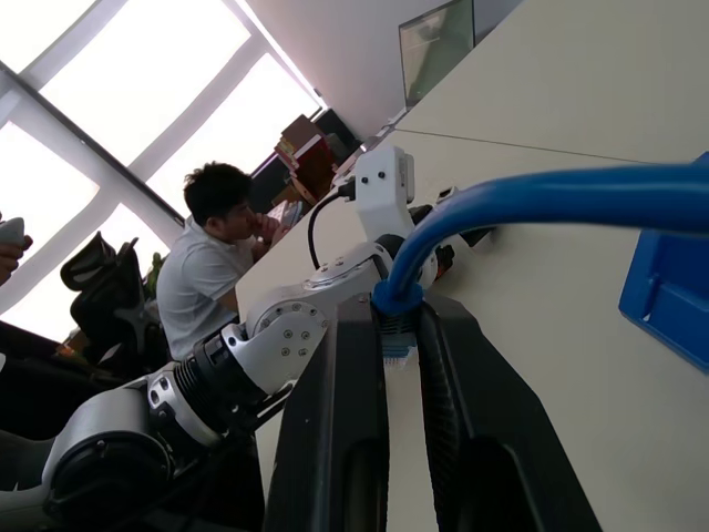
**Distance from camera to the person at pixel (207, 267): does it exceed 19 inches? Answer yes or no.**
yes

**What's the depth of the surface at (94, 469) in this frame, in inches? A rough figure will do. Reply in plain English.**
Roughly 10 inches from the viewpoint.

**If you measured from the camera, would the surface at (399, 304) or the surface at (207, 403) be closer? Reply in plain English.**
The surface at (399, 304) is nearer the lens.

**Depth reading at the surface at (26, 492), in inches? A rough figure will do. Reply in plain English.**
The surface at (26, 492) sits about 10 inches away.

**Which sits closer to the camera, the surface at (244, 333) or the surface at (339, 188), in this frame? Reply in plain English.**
It looks like the surface at (244, 333) is nearer.

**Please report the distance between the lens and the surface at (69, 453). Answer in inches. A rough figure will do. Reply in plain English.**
It's about 10 inches away.

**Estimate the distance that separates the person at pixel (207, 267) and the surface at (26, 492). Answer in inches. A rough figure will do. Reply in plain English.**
They're about 36 inches apart.

